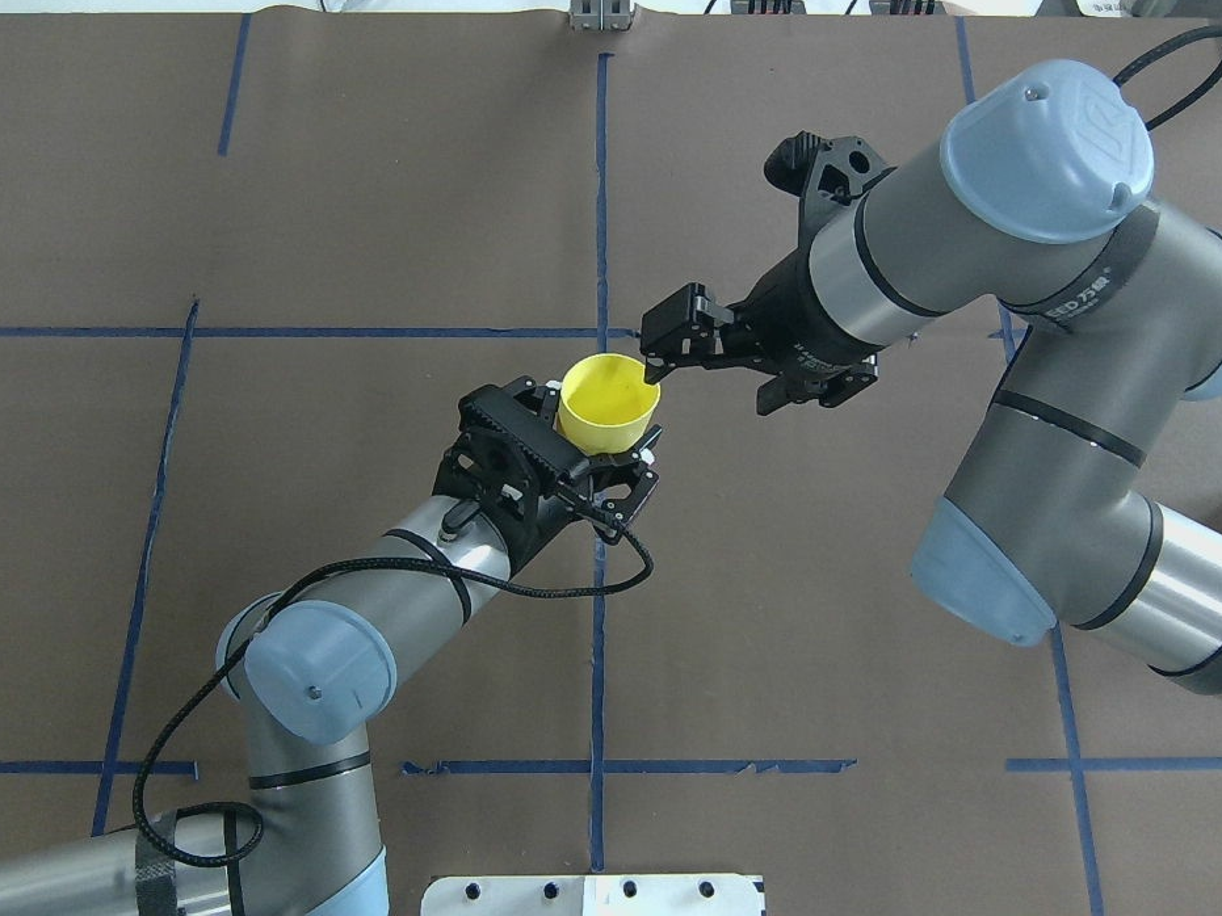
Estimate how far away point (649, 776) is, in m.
0.76
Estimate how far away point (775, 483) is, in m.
0.84
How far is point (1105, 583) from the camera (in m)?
0.44
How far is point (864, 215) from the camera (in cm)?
45.1
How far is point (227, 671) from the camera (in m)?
0.60
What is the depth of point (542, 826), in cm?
73.8
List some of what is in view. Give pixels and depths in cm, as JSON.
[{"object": "aluminium frame post", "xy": [600, 0], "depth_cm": 99.2}]
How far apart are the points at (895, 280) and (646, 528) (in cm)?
42.8
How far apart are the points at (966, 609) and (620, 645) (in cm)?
39.4
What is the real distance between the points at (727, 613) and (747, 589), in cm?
2.8
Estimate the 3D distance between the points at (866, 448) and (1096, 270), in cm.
44.5
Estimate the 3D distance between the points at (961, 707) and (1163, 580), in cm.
37.7
